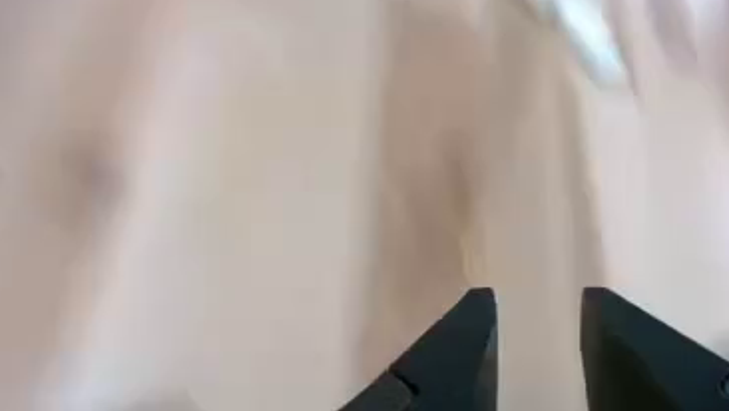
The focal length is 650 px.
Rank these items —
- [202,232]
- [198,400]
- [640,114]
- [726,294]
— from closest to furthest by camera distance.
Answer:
[198,400]
[202,232]
[726,294]
[640,114]

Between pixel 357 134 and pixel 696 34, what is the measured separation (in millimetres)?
209

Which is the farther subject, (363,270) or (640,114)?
(640,114)

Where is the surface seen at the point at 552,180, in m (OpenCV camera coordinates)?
(0.083, -0.011, 0.276)

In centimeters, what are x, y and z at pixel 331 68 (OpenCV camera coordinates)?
(-1.3, -5.8, 28.0)

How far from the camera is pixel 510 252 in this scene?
258mm

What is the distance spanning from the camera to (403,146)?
0.271 meters

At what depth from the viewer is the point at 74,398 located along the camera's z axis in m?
0.214

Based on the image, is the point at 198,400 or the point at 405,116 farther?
the point at 405,116

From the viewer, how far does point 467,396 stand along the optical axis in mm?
67

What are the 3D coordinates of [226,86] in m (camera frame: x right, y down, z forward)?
(-0.053, -0.047, 0.268)

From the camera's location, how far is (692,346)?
76 millimetres

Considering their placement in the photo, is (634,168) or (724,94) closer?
(634,168)

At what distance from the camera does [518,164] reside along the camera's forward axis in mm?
277

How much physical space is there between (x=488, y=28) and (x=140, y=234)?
7.05 inches

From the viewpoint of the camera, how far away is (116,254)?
0.766ft

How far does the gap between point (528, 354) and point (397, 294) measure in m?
0.056

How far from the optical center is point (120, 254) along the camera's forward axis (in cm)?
23.4

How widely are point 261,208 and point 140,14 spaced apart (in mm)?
95

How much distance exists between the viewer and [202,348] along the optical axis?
22.5cm

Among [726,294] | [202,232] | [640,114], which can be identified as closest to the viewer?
[202,232]

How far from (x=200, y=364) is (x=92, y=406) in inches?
1.26

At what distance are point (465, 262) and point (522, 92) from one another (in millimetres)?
92
